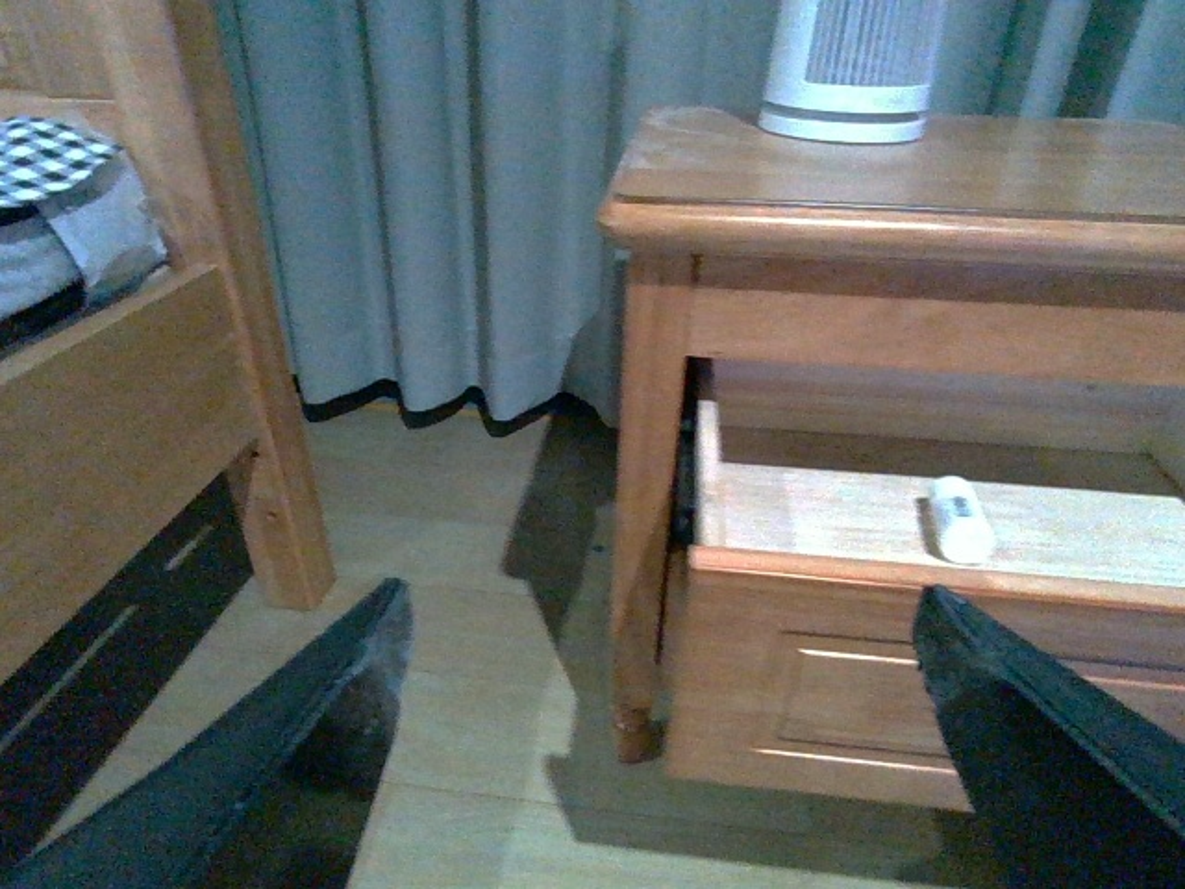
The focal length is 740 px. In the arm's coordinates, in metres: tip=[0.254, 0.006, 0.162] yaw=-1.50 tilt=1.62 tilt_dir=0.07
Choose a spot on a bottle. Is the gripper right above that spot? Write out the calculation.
Bottle: pixel (961, 519)
Where the gripper would land: below the image
Offset right in the image: about 0.231 m
Offset up in the image: about 0.312 m
Image right, in the arm's axes = (cos(yaw), sin(yaw)) = (cos(-1.50), sin(-1.50)) = (0.071, -0.997)
Image up, in the arm's axes = (-sin(yaw), cos(yaw)) = (0.997, 0.071)
Move = offset right * image right + offset up * image up = 0.231 * (0.071, -0.997) + 0.312 * (0.997, 0.071) = (0.327, -0.208) m
Target = tip + move = (0.254, 0.006) + (0.327, -0.208) = (0.581, -0.202) m
Length of the move = sqrt(0.327^2 + (-0.208)^2) = 0.388 m
Lined up (within 0.02 m)? 0.388 >= 0.02, so no
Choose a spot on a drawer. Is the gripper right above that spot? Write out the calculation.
Drawer: pixel (889, 651)
Where the gripper would land: below the image
Offset right in the image: about 0.132 m
Offset up in the image: about 0.174 m
Image right, in the arm's axes = (cos(yaw), sin(yaw)) = (cos(-1.50), sin(-1.50)) = (0.071, -0.997)
Image up, in the arm's axes = (-sin(yaw), cos(yaw)) = (0.997, 0.071)
Move = offset right * image right + offset up * image up = 0.132 * (0.071, -0.997) + 0.174 * (0.997, 0.071) = (0.183, -0.119) m
Target = tip + move = (0.254, 0.006) + (0.183, -0.119) = (0.437, -0.113) m
Length of the move = sqrt(0.183^2 + (-0.119)^2) = 0.218 m
Lined up (within 0.02 m)? 0.218 >= 0.02, so no
